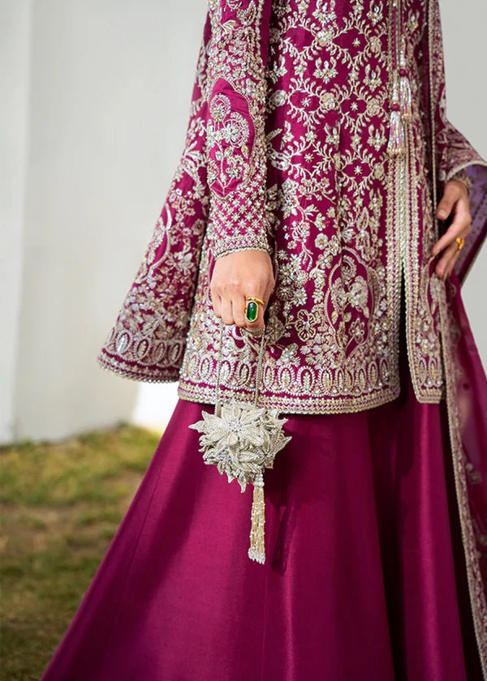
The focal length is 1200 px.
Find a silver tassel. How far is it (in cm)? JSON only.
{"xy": [258, 522], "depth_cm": 144.7}
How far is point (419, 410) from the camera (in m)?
1.65
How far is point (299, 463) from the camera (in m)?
1.50
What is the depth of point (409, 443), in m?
1.67
